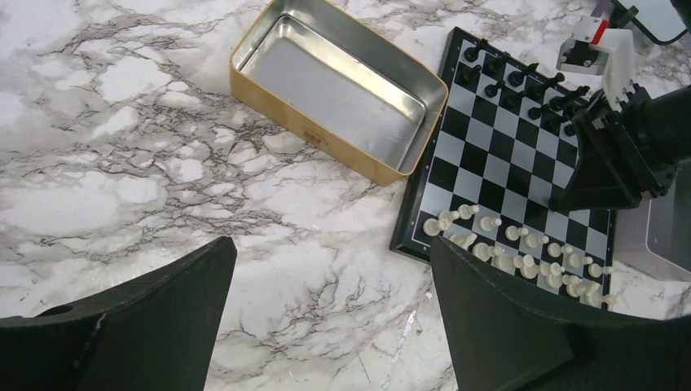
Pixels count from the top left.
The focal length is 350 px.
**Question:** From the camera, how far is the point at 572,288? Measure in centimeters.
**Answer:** 39 centimetres or so.

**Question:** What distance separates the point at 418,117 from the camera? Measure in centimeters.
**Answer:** Its depth is about 40 centimetres.

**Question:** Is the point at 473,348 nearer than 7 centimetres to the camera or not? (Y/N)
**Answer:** N

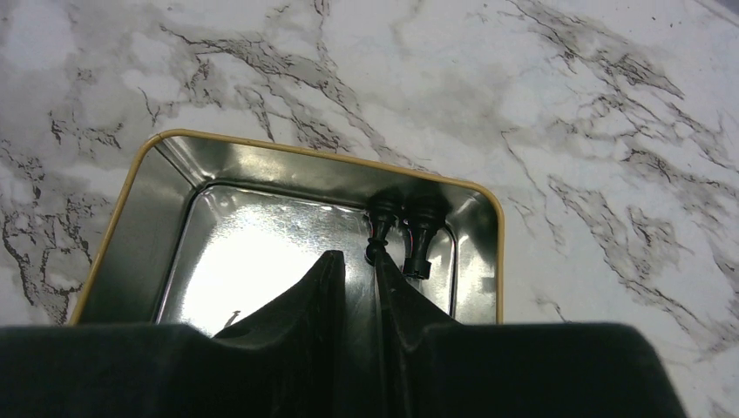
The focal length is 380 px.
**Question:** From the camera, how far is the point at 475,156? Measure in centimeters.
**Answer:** 18 centimetres or so.

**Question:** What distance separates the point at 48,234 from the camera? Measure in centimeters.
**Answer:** Its depth is about 15 centimetres.

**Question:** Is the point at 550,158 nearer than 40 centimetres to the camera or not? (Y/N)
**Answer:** Y

